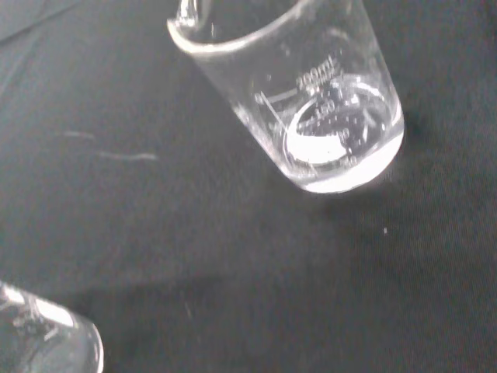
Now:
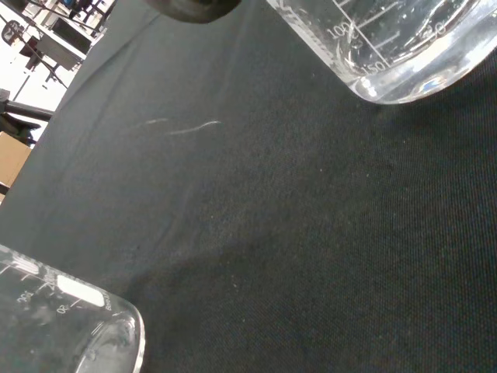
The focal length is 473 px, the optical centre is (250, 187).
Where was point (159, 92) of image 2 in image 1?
[79, 102]
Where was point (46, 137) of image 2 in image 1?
out of view
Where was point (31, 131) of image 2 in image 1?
out of view
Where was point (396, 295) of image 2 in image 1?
[315, 333]
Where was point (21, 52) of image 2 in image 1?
out of view
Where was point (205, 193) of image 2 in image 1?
[149, 225]
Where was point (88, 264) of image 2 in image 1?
[16, 271]
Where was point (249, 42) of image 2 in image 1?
[182, 85]
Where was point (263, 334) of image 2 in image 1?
[216, 353]
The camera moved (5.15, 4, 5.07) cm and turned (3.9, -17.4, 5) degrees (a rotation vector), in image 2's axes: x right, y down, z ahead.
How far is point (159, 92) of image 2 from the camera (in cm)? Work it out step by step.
In image 1: (79, 102)
Lens distortion: small
Without the rotation = (79, 102) rotated by (-3.9, 17.4, -5) degrees = (225, 147)
Parallax in x = 225 − 159 = 66 px
Pixels from centre = 225 − 250 = -25 px
Depth = (focal length × move right − pixels from centre × move ahead) / parallax = (473 × 5.15 − (-25) × 5.07) / 66 = (2435.95 − (-126.75)) / 66 = 2562.7 / 66 = 38.8 cm
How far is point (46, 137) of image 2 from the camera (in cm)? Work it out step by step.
In image 1: out of view, so can't triangulate
Depth ≈ 64.4 cm
